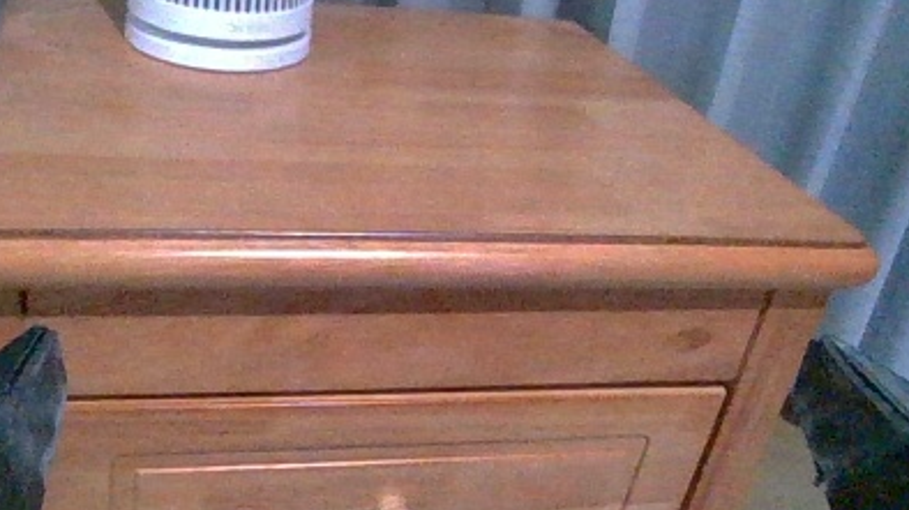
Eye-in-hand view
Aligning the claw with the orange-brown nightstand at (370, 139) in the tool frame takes 0.6 cm to the right and 16.9 cm down.
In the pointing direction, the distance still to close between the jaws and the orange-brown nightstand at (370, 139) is 37.5 cm.
